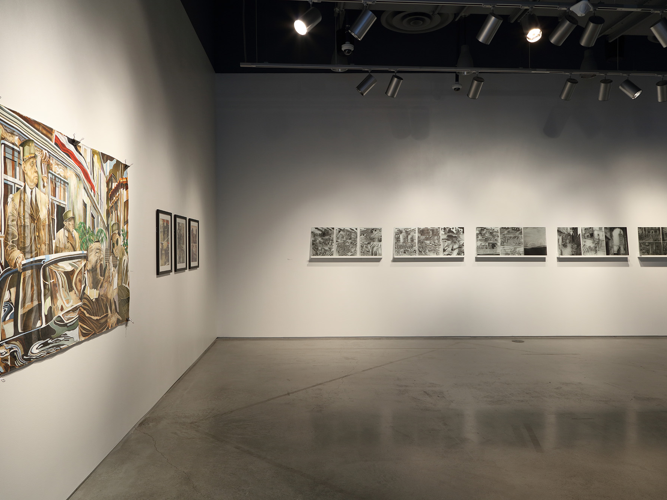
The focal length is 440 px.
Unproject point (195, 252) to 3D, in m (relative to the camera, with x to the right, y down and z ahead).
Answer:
(-1.87, 0.04, 6.01)

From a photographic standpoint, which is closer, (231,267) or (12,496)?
(12,496)

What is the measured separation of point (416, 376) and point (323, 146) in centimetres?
423

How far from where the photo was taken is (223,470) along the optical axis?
10.2 feet

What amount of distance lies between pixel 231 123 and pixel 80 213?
521cm

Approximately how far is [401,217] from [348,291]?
1.59m

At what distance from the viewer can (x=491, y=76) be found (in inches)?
306

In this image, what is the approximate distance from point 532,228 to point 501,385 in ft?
12.0

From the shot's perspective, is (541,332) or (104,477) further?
(541,332)

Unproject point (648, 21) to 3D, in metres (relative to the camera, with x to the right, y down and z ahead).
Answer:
(5.06, -3.67, 7.11)

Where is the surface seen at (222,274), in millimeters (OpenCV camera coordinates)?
(-1919, 420, 7642)

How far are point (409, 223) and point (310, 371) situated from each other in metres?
3.34

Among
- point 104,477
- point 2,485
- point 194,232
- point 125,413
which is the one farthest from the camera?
point 194,232

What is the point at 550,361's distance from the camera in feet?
20.0

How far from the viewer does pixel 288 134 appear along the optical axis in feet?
25.2

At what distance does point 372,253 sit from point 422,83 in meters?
3.11

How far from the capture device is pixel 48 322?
2.47m

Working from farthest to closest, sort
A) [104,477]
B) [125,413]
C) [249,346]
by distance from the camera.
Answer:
[249,346] > [125,413] > [104,477]

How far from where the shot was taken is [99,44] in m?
3.19

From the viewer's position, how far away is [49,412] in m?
2.51

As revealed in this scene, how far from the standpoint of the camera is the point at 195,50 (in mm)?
6118

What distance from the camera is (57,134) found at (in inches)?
103

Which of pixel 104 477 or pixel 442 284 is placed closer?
pixel 104 477
